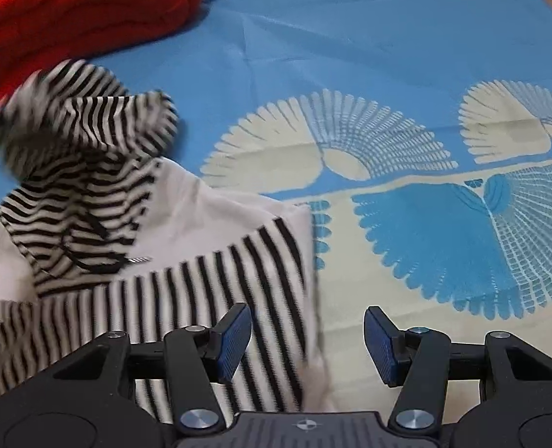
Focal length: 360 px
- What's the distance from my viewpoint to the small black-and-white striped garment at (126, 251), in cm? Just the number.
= 33.6
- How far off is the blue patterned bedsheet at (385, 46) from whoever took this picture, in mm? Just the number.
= 487
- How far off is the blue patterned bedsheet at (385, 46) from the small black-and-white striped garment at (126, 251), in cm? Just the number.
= 45.1
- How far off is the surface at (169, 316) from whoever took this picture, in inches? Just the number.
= 11.4
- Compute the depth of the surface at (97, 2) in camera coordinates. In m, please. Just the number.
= 0.505
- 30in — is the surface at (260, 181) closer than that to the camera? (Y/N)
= Y
